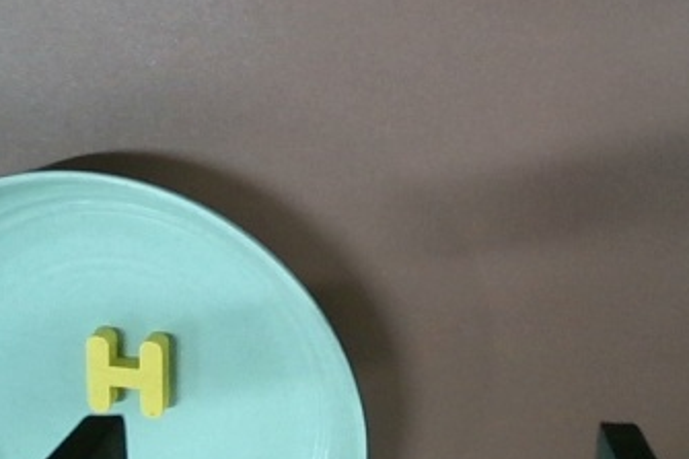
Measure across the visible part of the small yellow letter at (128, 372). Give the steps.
Actual size ~ 3.2 cm
Edges: (87, 372), (169, 372)
Apparent size = 169 - 87 = 82 px
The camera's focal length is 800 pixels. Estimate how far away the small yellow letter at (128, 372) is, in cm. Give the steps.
Depth = focal length * actual size / apparent size = 800 * 3.2 / 82 = 31.2 cm
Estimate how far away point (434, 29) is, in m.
0.27
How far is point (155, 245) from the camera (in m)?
0.29
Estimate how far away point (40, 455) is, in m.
0.32
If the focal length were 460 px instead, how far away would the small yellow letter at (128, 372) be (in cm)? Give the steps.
Depth = focal length * actual size / apparent size = 460 * 3.2 / 82 = 18.0 cm
